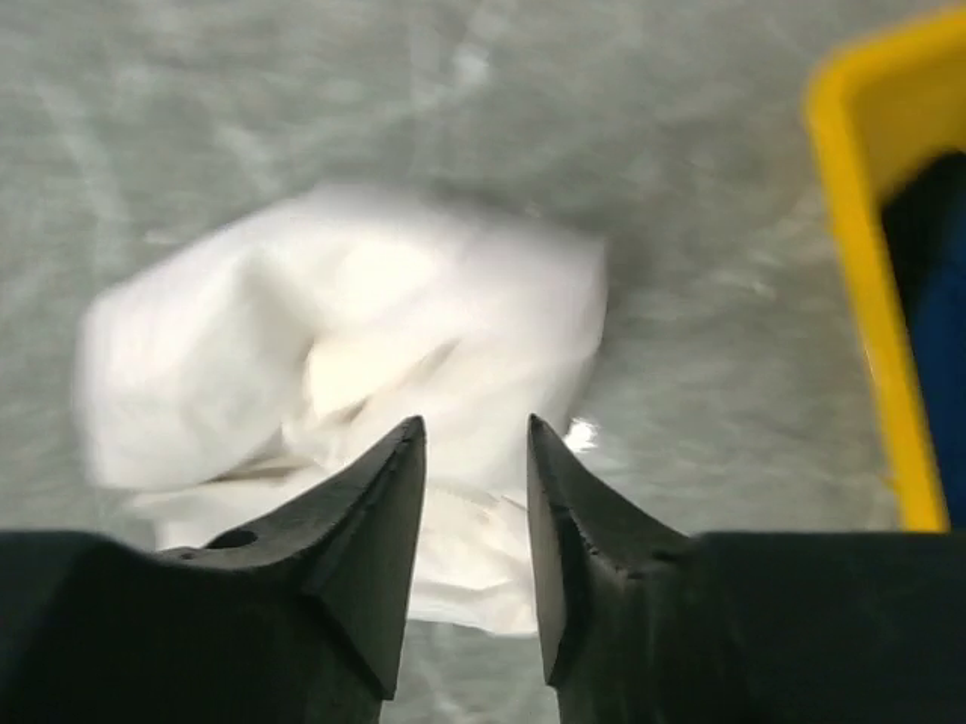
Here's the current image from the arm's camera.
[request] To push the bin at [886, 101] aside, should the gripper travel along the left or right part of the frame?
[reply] right
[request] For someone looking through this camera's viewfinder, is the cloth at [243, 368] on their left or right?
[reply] left
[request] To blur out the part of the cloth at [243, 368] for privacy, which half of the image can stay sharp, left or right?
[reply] right
